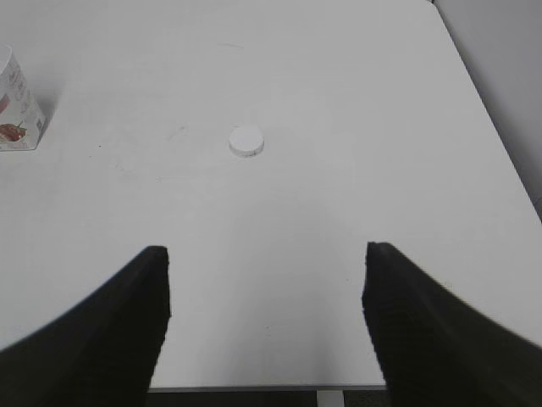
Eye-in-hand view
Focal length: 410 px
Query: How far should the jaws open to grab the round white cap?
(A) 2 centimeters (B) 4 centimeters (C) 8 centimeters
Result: B
